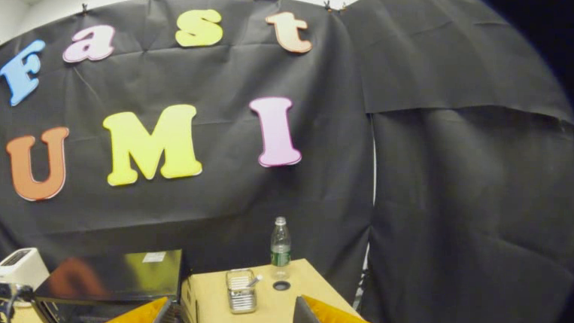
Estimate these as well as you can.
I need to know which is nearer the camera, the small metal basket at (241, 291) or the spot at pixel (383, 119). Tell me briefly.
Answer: The small metal basket at (241, 291) is closer to the camera.
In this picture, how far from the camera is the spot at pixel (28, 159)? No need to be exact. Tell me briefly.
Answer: It's roughly 52 centimeters from the lens.
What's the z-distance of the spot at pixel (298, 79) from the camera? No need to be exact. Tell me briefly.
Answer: I'd estimate 102 centimeters.
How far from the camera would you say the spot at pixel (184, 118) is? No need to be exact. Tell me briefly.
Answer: That's 86 centimeters.
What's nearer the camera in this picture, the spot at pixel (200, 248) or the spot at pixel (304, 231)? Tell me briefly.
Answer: Going with the spot at pixel (200, 248).
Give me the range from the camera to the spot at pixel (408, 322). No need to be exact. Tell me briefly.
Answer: Its depth is about 74 centimeters.
